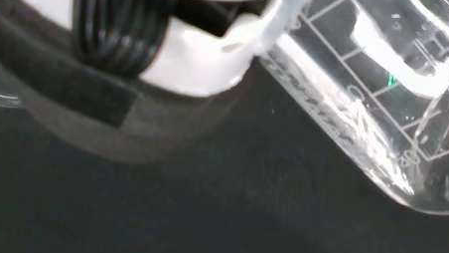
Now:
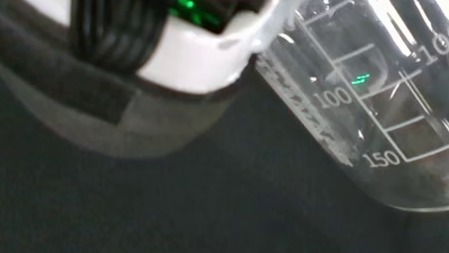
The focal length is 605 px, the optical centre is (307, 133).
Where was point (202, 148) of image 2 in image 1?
[243, 218]
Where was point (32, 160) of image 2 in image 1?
[59, 241]
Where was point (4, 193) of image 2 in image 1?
out of view
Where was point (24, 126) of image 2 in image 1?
[49, 205]
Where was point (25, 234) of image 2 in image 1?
out of view
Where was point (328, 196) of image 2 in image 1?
out of view
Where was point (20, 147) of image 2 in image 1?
[46, 228]
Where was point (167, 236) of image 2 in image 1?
out of view
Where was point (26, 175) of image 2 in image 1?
out of view
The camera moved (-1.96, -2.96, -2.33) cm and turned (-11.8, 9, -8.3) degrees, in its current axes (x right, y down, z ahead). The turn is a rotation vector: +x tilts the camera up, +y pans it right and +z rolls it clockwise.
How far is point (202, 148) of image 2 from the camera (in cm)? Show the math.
Same point in image 1: (243, 218)
Lens distortion: small
With the camera's turn undone = (243, 218) rotated by (11.8, -9, 8.3) degrees = (142, 76)
Parallax in y = 76 − 148 = -72 px
Pixels from centre = 76 − 133 = -57 px
Depth = (focal length × move down − pixels from centre × move ahead) / parallax = (605 × (-2.96) − (-57) × (-2.33)) / (-72) = (-1790.8 − 132.81) / (-72) = -1923.61 / (-72) = 26.7 cm
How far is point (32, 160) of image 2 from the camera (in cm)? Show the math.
Same point in image 1: (59, 241)
Lens distortion: small
With the camera's turn undone = (59, 241) rotated by (11.8, -9, 8.3) degrees = (-63, 72)
Parallax in x = -63 − 32 = -95 px
Pixels from centre = -63 − 307 = -370 px
Depth = (focal length × move right − pixels from centre × move ahead) / parallax = (605 × (-1.96) − (-370) × (-2.33)) / (-95) = (-1185.8 − 862.1) / (-95) = -2047.9 / (-95) = 21.6 cm
